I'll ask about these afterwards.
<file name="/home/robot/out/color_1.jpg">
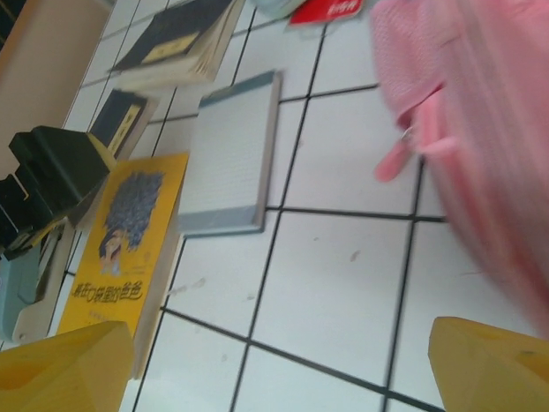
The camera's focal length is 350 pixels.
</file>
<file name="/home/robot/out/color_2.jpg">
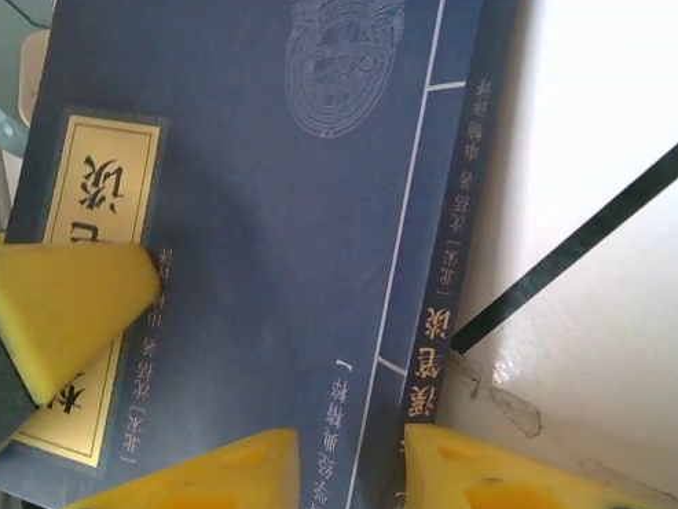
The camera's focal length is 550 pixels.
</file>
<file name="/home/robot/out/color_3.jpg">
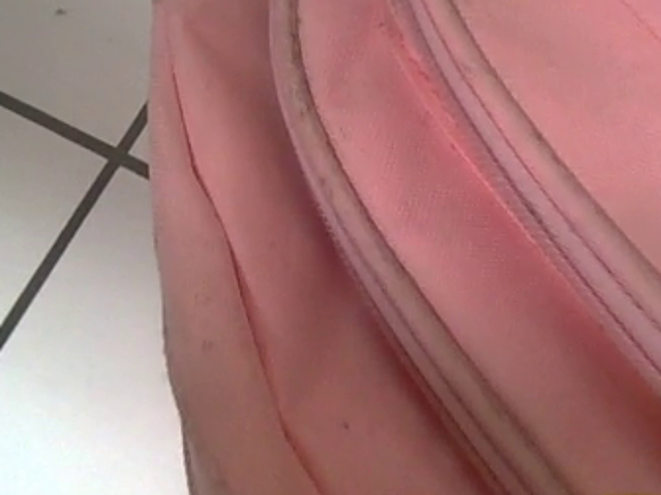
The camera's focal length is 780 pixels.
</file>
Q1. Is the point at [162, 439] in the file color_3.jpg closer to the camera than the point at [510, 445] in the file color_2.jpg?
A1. nope

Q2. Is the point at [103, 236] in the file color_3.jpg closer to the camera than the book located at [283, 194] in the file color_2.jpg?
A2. nope

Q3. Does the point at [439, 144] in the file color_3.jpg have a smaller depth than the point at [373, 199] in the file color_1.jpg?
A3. yep

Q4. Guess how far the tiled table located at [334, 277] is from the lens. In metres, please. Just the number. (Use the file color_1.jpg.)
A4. 0.227

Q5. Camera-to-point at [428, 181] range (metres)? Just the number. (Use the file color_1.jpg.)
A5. 0.213

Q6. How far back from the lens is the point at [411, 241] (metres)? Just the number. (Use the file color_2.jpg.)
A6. 0.103

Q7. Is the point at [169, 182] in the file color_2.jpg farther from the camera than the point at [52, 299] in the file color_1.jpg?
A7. nope

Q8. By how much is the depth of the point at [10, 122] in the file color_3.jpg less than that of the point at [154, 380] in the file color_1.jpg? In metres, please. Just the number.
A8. 0.061

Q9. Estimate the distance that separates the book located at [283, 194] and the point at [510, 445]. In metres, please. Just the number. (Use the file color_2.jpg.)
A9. 0.069

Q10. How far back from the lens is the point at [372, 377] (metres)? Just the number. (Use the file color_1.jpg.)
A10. 0.194

